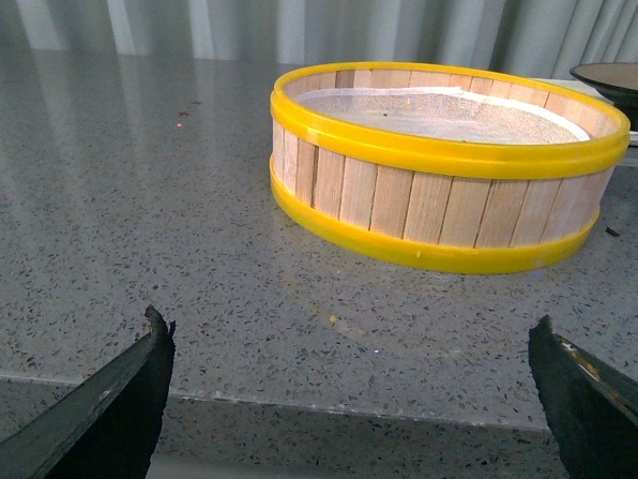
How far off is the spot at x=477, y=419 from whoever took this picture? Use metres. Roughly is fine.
It's 0.15 metres away.
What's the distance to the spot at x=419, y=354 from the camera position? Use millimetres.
Estimated at 170 millimetres.
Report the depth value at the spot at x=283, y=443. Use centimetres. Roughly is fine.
16 centimetres, roughly.
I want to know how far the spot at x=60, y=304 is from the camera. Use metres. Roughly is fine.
Close to 0.18 metres.
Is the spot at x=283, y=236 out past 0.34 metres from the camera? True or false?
False
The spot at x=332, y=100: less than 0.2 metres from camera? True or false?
False
